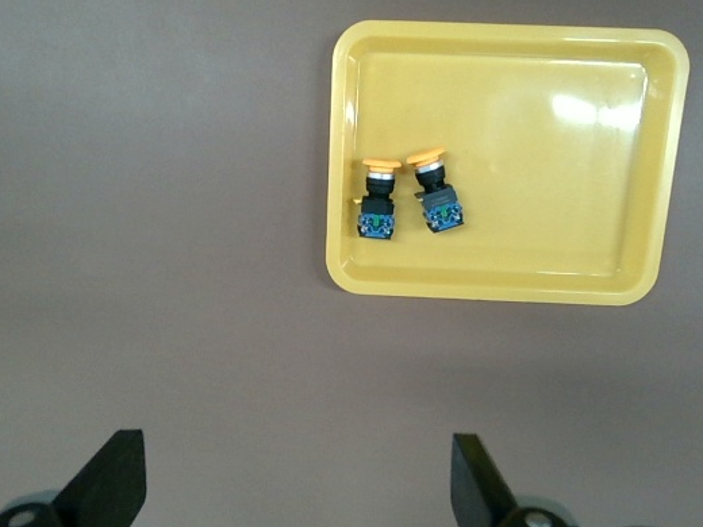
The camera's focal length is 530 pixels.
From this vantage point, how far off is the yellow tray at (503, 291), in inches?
21.4

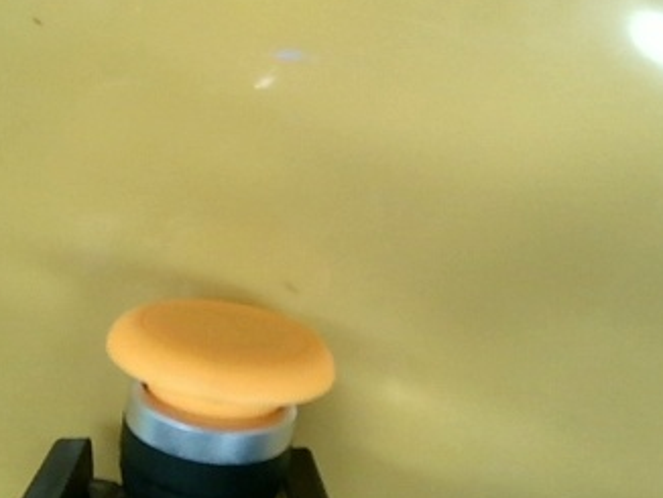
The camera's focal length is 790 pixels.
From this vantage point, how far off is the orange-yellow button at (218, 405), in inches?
5.2

